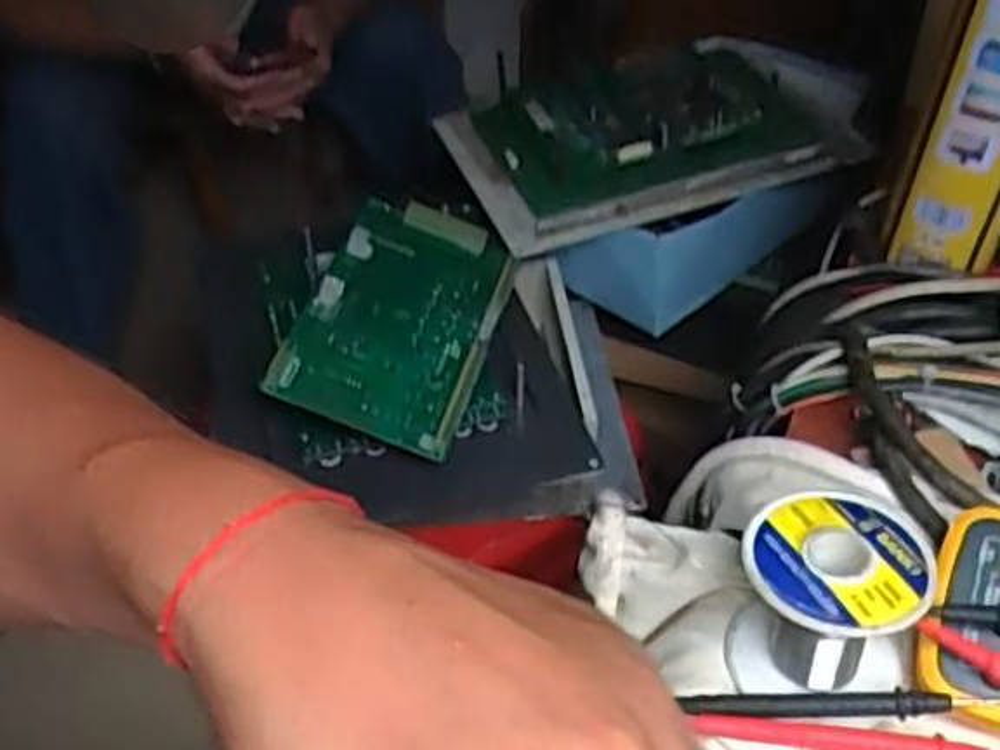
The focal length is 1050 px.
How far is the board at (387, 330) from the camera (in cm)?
69.7
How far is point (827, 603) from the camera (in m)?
0.36
